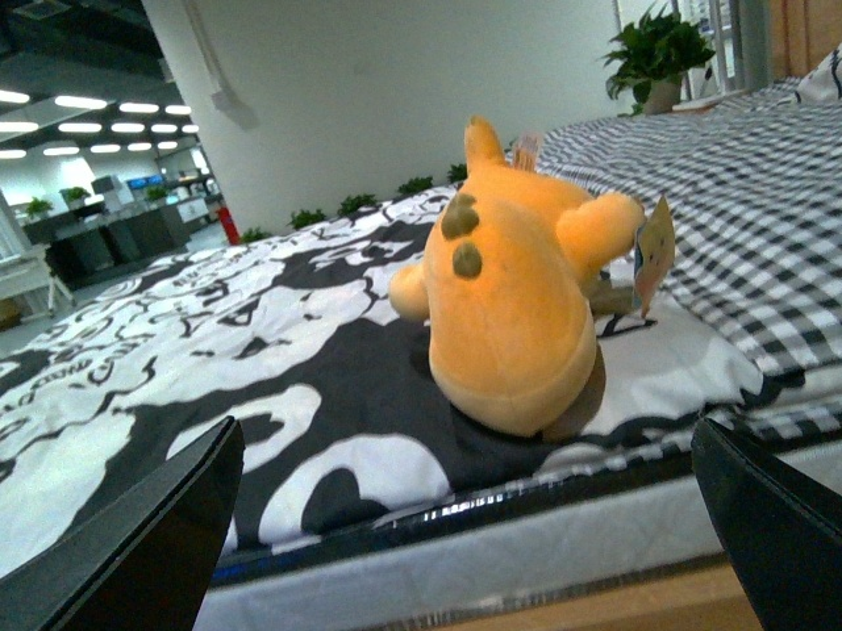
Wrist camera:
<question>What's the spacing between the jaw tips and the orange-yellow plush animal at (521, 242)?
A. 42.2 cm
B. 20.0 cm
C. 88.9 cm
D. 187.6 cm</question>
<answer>B</answer>
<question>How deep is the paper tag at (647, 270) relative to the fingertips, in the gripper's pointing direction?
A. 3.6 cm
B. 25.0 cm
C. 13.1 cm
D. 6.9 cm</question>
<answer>B</answer>
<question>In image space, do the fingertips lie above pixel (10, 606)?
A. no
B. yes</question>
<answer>B</answer>
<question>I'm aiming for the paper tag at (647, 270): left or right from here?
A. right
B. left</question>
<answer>A</answer>
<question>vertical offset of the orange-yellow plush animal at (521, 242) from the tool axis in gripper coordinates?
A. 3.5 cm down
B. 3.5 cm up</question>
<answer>A</answer>
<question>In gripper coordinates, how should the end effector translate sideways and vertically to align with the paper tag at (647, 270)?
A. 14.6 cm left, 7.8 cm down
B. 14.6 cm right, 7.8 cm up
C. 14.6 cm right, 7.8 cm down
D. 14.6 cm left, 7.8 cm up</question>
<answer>C</answer>
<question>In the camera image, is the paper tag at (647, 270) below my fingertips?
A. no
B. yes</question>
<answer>A</answer>
